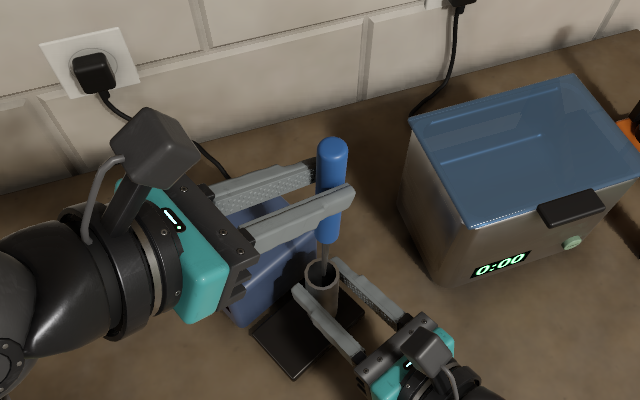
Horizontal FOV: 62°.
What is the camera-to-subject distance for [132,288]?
0.786 ft

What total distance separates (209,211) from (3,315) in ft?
0.37

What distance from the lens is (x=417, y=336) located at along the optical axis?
14.94 inches

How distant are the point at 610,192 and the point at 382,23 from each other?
1.108ft

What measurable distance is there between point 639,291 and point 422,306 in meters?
0.25

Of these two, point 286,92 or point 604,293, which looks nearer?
point 604,293

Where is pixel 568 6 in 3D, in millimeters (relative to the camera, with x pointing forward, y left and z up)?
(772, -360, 280)

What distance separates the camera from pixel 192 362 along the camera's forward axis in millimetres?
577

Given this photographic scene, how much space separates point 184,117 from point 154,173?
0.51 meters

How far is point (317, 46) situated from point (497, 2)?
0.26 m

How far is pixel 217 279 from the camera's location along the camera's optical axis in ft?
0.87

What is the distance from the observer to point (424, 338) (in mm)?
373

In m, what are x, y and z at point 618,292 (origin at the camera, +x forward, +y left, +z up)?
(0.617, -0.345, -0.107)

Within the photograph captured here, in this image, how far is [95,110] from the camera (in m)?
0.65

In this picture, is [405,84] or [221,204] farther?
[405,84]

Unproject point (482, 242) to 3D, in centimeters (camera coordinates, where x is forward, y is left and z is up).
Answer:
(52.4, -15.9, -4.2)

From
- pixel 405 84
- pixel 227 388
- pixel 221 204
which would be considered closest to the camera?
pixel 221 204

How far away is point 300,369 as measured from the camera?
0.56 meters

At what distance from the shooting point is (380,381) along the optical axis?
16.99 inches

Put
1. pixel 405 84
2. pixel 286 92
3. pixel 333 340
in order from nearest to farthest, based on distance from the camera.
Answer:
pixel 333 340
pixel 286 92
pixel 405 84

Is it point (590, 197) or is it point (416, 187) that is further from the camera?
point (416, 187)

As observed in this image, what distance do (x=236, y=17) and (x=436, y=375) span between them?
435mm

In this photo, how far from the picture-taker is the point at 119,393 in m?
0.56
